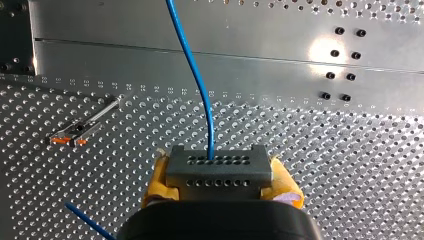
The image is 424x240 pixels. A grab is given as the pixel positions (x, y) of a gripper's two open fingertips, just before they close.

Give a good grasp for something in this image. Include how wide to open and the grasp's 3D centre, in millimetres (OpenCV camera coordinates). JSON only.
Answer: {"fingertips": [[42, 135], [112, 130]], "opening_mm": 74, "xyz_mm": [-142, 5, 316]}

